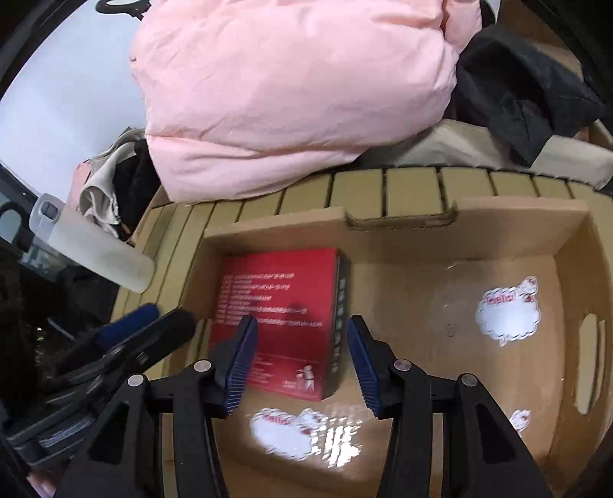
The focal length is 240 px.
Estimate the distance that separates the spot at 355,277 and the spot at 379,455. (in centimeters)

14.4

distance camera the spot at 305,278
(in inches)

6.4

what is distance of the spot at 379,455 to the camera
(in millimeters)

120

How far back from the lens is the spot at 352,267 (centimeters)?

19.0

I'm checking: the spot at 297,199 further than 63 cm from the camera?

no

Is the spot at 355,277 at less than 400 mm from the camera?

yes

